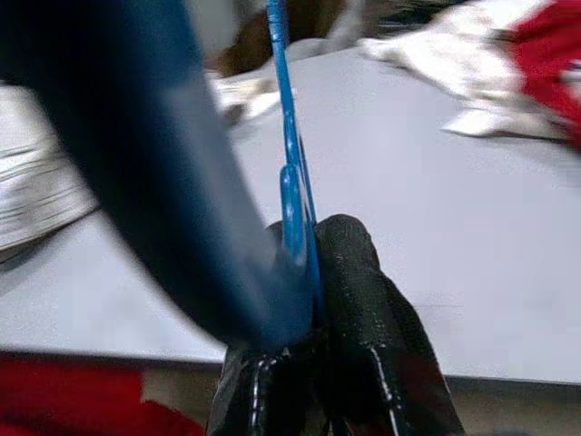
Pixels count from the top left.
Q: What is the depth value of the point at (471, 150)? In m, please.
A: 0.341m
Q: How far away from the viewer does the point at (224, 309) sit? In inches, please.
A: 2.6in
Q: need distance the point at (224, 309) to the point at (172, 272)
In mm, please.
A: 11mm
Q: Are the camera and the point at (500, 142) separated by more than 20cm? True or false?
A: true
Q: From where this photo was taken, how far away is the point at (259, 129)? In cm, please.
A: 46.1cm
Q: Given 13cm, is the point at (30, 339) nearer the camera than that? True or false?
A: false
